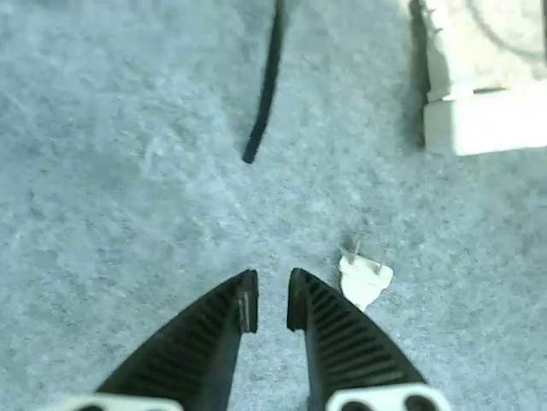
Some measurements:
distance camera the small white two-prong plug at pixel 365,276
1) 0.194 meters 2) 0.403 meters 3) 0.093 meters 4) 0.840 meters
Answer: 1
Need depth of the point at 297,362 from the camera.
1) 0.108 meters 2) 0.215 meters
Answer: 2
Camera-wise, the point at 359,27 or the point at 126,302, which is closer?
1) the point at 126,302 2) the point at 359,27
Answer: 2
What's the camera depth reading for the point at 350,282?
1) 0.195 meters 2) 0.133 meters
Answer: 1
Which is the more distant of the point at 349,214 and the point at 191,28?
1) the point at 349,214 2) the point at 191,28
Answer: 1
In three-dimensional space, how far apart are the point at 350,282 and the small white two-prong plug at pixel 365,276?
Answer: 0.008 meters
